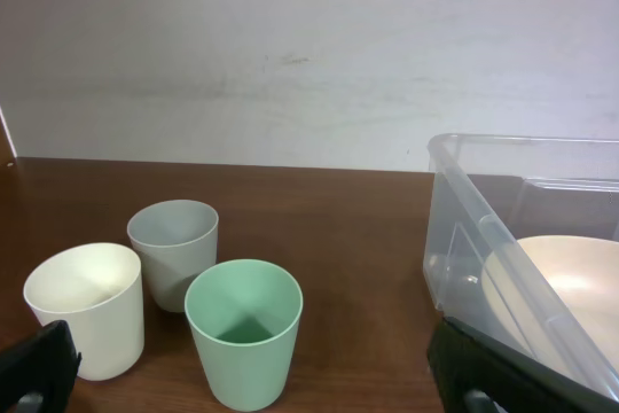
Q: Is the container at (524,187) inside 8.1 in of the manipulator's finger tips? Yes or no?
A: No.
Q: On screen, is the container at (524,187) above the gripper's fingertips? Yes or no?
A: Yes.
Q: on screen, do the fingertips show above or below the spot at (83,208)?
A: Below.
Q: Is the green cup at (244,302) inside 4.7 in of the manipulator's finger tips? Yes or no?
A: No.
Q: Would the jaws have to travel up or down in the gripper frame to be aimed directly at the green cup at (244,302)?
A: Down.
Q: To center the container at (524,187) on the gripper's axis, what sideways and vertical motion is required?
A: Right by 9.8 in and down by 2.4 in.
